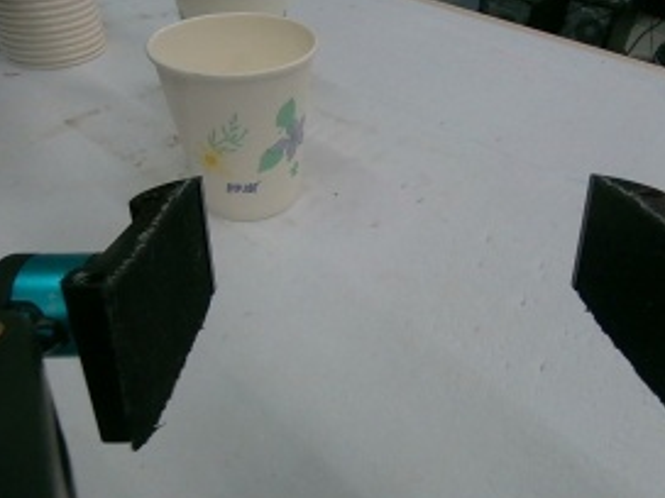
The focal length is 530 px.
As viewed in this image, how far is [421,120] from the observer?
0.344m

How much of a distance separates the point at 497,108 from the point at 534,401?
22.9 cm

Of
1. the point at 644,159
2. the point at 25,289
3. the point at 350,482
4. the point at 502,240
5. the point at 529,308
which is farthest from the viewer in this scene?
the point at 644,159

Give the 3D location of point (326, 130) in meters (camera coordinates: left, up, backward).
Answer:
(0.003, 0.074, -0.331)

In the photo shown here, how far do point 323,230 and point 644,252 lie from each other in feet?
0.597

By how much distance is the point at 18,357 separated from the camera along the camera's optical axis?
64mm

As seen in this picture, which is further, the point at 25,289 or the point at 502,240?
the point at 502,240

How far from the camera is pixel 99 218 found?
0.866ft

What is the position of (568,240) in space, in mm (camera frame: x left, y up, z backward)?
(-117, 4, -258)

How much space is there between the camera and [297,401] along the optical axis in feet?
0.628

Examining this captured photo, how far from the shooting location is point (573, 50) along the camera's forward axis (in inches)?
17.33

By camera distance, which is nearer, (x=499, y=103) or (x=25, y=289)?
(x=25, y=289)

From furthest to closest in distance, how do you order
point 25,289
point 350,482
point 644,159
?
point 644,159
point 350,482
point 25,289

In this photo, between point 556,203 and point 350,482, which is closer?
point 350,482

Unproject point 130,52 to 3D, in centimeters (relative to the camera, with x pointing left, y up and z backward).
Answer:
(15.7, 15.3, -41.5)

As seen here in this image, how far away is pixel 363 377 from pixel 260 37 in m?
0.173

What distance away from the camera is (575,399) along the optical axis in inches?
7.61

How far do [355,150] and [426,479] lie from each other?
197mm

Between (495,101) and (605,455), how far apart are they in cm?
25.8

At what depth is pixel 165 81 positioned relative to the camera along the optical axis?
8.91 inches

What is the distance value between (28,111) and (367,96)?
0.221 meters

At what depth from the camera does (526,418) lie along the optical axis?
0.614ft

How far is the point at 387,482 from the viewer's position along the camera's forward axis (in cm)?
17.0
